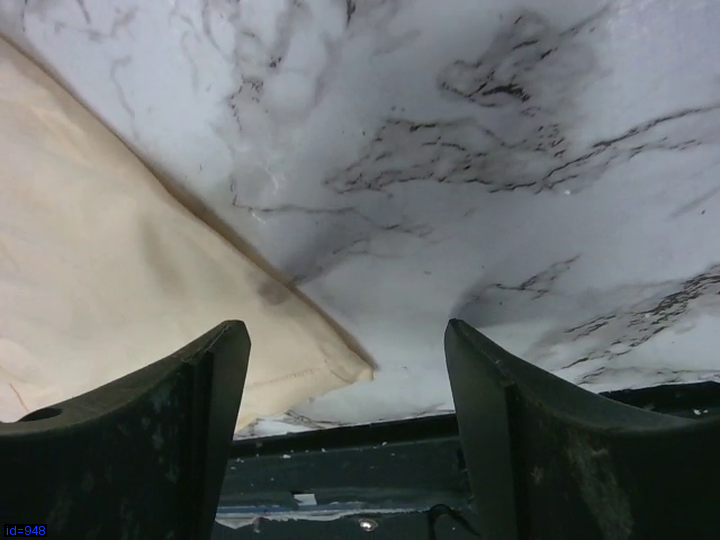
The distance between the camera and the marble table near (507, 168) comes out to 11.3 centimetres.
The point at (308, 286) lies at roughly 15.4 centimetres from the camera.
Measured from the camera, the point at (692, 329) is 13.5 centimetres away.
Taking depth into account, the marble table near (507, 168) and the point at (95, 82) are 11.3 centimetres apart.
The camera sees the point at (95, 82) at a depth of 11.9 centimetres.
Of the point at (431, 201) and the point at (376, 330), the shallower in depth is the point at (431, 201).
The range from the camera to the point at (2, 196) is 15.4 centimetres.
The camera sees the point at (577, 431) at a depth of 5.7 centimetres.
